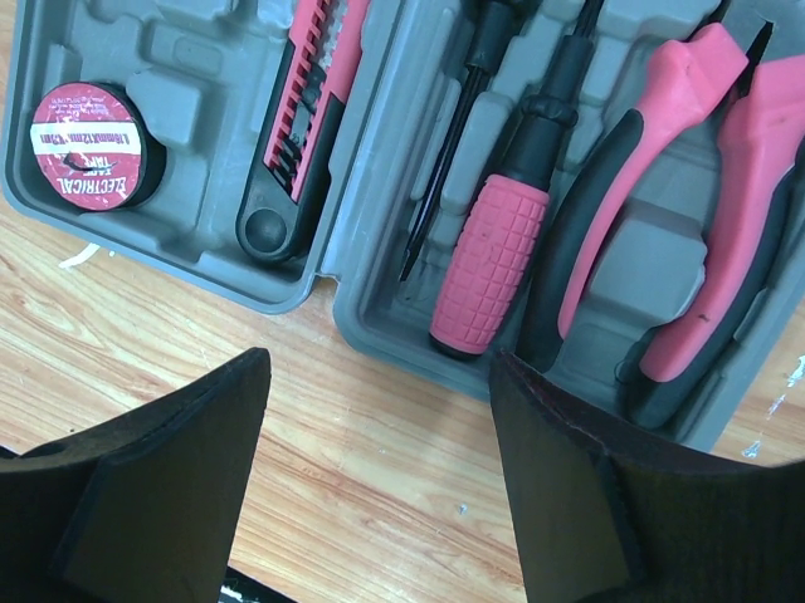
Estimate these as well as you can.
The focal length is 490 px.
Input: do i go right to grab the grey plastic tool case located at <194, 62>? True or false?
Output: false
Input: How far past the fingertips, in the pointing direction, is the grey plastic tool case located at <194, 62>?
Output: about 8.8 centimetres
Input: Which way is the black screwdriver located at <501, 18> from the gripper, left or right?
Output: right
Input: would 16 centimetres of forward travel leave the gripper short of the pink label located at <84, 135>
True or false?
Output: false
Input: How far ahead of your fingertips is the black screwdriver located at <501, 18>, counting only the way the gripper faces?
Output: about 6.5 centimetres
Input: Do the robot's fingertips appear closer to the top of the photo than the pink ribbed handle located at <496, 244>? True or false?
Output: false
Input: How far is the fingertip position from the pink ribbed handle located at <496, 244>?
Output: about 5.0 centimetres
